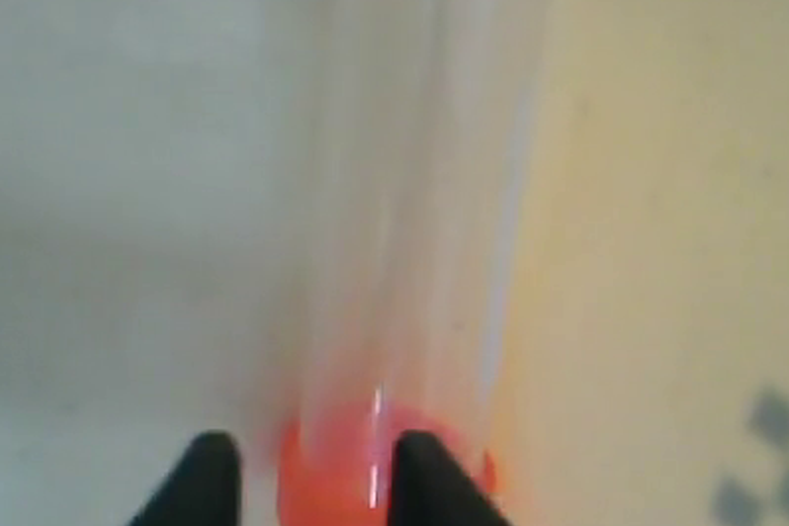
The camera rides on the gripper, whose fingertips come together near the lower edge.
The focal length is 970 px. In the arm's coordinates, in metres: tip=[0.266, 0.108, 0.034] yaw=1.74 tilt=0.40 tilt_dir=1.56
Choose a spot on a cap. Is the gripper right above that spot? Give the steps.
Cap: at (333, 521)
Where the gripper would land: (228, 359)
Error right in the image ≈ 0.011 m
Error up in the image ≈ -0.020 m
Image right, in the arm's axes = (cos(yaw), sin(yaw)) = (cos(1.74), sin(1.74)) = (-0.168, 0.986)
Image up, in the arm's axes = (-sin(yaw), cos(yaw)) = (-0.986, -0.168)
Move = error right · image right + error up · image up = 0.011 · (-0.168, 0.986) + (-0.020) · (-0.986, -0.168) = (0.018, 0.014) m
New position = tip + move = (0.266, 0.108) + (0.018, 0.014) = (0.284, 0.122) m
Distance to move = √(0.018² + 0.014²) = 0.023 m
Lined up (within 0.02 m)? 0.023 ≥ 0.02, so no
